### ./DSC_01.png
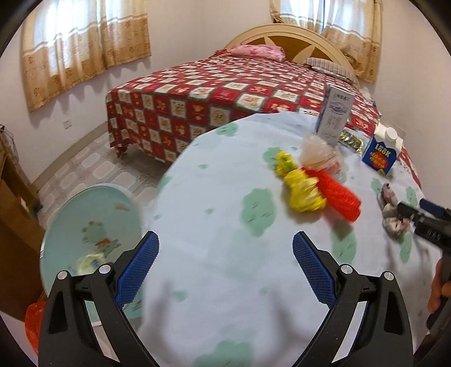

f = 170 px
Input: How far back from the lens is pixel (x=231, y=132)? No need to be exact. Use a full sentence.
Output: The z-distance from the camera to pixel (x=231, y=132) is 32 centimetres.
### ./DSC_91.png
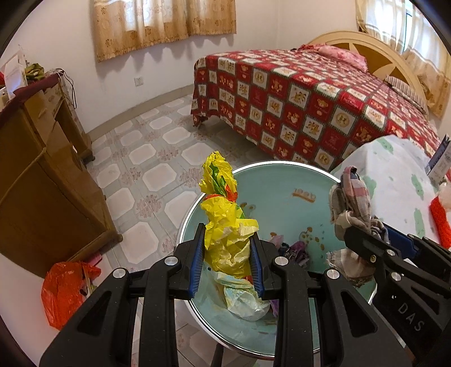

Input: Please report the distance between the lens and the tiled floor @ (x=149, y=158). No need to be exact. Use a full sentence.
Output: From the lens, the tiled floor @ (x=149, y=158) is about 111 centimetres away.
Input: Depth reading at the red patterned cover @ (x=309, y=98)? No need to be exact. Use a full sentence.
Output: The distance between the lens and the red patterned cover @ (x=309, y=98) is 53 centimetres.
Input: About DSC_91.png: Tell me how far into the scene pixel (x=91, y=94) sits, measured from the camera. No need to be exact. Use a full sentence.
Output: Pixel (x=91, y=94) has a depth from the camera of 103 centimetres.
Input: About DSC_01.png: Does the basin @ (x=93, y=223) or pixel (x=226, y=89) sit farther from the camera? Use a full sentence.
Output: Between the basin @ (x=93, y=223) and pixel (x=226, y=89), the object deeper in the scene is pixel (x=226, y=89).
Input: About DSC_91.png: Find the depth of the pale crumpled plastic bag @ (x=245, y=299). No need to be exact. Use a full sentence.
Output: From where the picture was taken, the pale crumpled plastic bag @ (x=245, y=299) is about 22 centimetres away.
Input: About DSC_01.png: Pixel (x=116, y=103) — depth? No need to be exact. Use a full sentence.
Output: Measured from the camera, pixel (x=116, y=103) is 83 centimetres away.
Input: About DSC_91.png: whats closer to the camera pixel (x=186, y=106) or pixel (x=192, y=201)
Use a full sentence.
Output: Of pixel (x=186, y=106) and pixel (x=192, y=201), the camera is closer to pixel (x=192, y=201).
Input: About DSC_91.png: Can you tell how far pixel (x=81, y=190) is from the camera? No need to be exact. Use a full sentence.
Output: The scene depth at pixel (x=81, y=190) is 54 centimetres.
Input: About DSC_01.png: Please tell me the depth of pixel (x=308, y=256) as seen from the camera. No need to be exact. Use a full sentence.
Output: Measured from the camera, pixel (x=308, y=256) is 9 centimetres away.
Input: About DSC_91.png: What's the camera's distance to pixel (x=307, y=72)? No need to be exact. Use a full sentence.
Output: The estimated depth of pixel (x=307, y=72) from the camera is 56 centimetres.
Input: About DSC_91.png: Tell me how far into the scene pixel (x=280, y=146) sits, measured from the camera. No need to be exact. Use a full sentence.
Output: Pixel (x=280, y=146) has a depth from the camera of 79 centimetres.
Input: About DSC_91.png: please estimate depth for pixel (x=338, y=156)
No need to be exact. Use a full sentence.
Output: The scene depth at pixel (x=338, y=156) is 56 centimetres.
